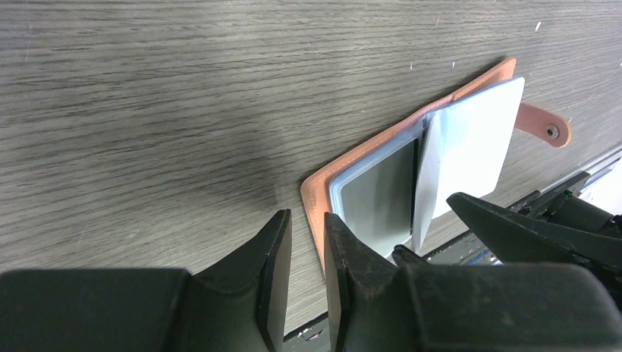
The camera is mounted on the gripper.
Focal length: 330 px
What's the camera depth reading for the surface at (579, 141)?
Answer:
400 millimetres.
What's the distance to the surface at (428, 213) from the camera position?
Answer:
216 millimetres.
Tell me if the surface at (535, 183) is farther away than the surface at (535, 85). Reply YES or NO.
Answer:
YES.
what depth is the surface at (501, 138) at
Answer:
218 millimetres.
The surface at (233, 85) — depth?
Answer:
111 millimetres.
